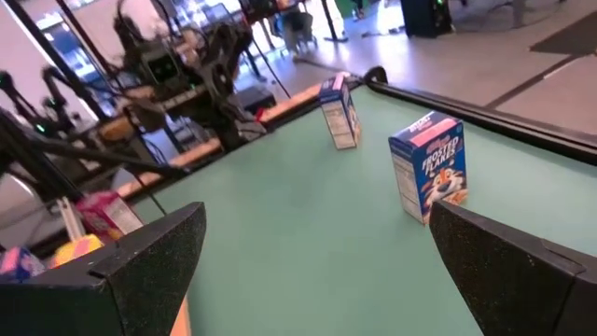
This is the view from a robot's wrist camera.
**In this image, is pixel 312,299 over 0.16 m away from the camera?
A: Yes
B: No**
A

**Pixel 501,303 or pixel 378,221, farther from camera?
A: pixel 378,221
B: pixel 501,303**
A

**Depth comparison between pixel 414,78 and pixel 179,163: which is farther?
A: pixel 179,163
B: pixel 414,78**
B

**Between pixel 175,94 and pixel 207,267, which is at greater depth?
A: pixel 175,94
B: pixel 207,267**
A

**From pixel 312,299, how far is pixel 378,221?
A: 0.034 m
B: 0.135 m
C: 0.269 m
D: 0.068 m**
B

